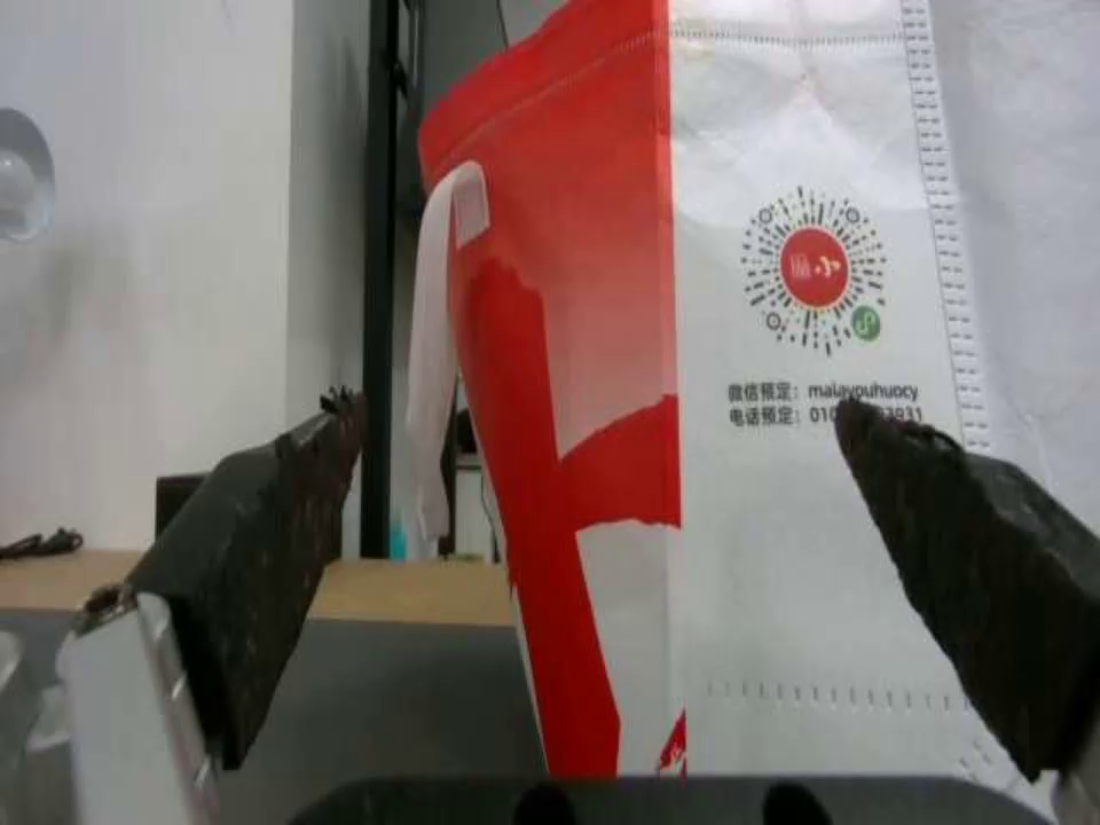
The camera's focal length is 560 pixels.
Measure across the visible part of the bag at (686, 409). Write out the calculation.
True size ≈ 22.1 cm
Opposite edges: (413, 441), (980, 376)
Apparent size = √((980 − 413)² + (441 − 376)²) = 571 px
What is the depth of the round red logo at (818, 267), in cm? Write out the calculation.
True size ≈ 2.3 cm
Opposite edges: (780, 267), (848, 267)
Apparent size = 848 − 780 = 68 px
Depth = focal length × true size ÷ apparent size = 560 × 2.3 ÷ 68 = 18.9 cm
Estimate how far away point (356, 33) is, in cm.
107.4
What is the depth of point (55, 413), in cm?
88.5
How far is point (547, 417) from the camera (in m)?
0.220
